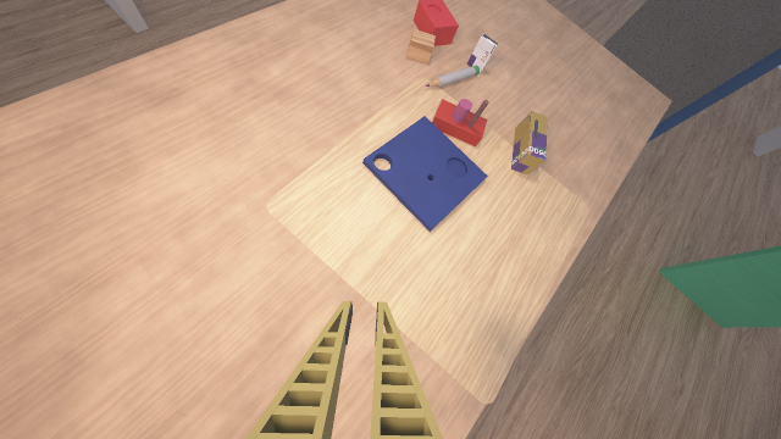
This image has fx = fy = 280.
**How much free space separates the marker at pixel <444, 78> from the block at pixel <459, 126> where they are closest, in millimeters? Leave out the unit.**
46

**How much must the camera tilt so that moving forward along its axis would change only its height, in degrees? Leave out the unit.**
25

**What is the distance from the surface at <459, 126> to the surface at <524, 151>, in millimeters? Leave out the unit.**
119

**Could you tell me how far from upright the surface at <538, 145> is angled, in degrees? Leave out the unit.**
90

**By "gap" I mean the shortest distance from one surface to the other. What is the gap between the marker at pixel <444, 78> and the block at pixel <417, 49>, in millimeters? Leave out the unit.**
43

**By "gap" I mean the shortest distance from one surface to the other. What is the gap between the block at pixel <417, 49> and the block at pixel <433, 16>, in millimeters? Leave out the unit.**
22

